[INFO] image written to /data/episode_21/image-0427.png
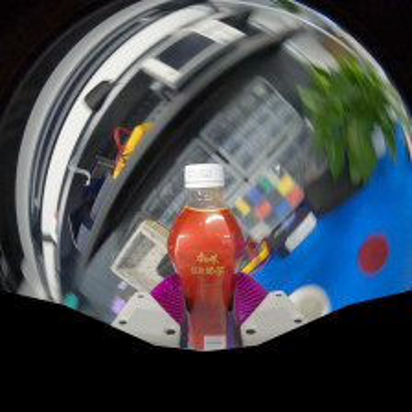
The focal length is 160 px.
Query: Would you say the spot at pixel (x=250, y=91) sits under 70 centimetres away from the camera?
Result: Yes.
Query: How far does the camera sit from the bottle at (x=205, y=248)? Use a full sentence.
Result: From the lens, the bottle at (x=205, y=248) is about 9.1 centimetres away.
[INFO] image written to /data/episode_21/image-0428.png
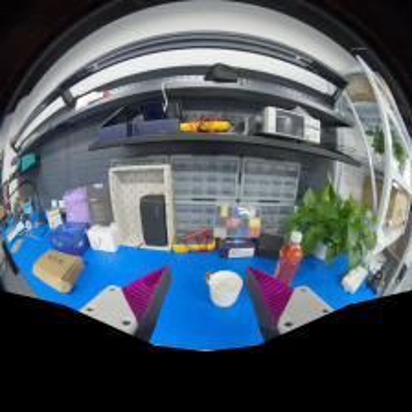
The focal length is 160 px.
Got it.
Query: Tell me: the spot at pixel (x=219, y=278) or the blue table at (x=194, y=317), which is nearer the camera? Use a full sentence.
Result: Checking the spot at pixel (x=219, y=278) against the blue table at (x=194, y=317), the one with less depth is the blue table at (x=194, y=317).
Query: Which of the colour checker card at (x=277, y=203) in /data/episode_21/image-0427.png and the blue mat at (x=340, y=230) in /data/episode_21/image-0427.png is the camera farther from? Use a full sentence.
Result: Given the colour checker card at (x=277, y=203) in /data/episode_21/image-0427.png and the blue mat at (x=340, y=230) in /data/episode_21/image-0427.png, the farther one from the lens is the colour checker card.
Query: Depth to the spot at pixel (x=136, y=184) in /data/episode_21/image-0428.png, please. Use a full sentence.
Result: From the lens, the spot at pixel (x=136, y=184) in /data/episode_21/image-0428.png is about 63.7 centimetres away.
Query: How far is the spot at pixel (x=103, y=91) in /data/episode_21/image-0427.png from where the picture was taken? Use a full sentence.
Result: The depth of the spot at pixel (x=103, y=91) in /data/episode_21/image-0427.png is 29.4 centimetres.
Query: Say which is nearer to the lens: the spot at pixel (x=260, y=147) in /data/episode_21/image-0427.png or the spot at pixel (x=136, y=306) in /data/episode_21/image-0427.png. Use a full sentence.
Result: Of the spot at pixel (x=260, y=147) in /data/episode_21/image-0427.png and the spot at pixel (x=136, y=306) in /data/episode_21/image-0427.png, the camera is closer to the spot at pixel (x=136, y=306) in /data/episode_21/image-0427.png.
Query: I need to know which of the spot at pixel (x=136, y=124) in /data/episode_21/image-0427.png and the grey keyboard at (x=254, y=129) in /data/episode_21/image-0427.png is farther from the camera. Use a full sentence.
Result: Between the grey keyboard at (x=254, y=129) in /data/episode_21/image-0427.png and the spot at pixel (x=136, y=124) in /data/episode_21/image-0427.png, the one that lies farther from the camera is the spot at pixel (x=136, y=124) in /data/episode_21/image-0427.png.
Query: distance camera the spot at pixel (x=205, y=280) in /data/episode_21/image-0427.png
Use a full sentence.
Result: By my estimate, the spot at pixel (x=205, y=280) in /data/episode_21/image-0427.png is 9.6 centimetres from the camera.
